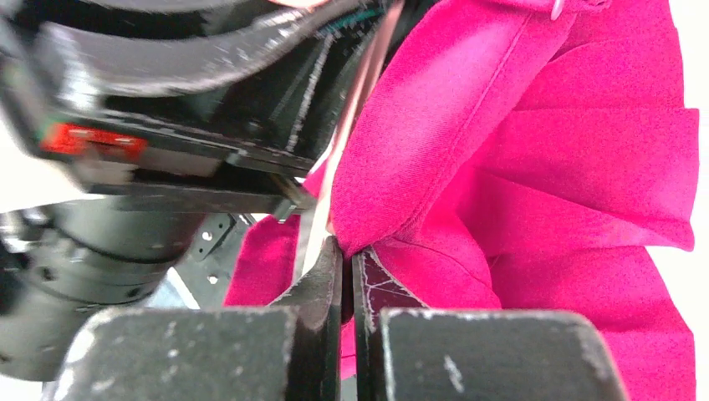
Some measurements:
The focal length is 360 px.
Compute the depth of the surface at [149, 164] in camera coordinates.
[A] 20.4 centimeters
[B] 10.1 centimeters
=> [B]
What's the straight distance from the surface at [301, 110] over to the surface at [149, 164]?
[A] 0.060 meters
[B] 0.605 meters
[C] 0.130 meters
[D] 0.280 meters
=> [A]
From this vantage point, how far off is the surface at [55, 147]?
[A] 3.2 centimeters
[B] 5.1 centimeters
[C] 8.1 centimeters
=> [C]
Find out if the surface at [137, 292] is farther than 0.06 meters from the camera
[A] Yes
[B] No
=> [A]
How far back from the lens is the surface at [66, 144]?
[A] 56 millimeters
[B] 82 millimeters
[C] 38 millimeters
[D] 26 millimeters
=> [B]
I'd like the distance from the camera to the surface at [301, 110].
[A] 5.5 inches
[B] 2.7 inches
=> [A]
